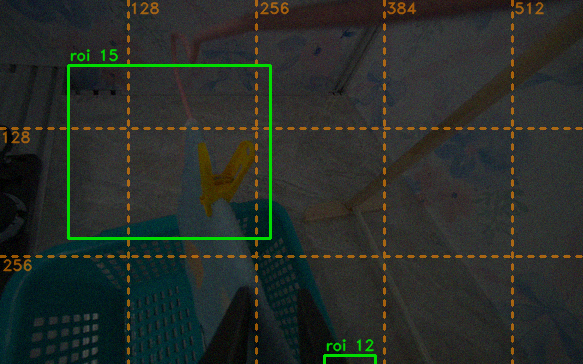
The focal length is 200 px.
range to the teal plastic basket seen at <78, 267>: 20 centimeters
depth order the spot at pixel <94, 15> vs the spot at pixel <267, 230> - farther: the spot at pixel <94, 15>
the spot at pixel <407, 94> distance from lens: 53 centimeters
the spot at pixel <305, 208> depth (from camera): 41 centimeters
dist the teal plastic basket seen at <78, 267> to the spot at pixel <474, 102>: 45 centimeters
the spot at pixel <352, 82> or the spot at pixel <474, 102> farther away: the spot at pixel <352, 82>
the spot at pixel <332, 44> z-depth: 59 centimeters
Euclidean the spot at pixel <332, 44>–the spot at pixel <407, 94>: 25 centimeters
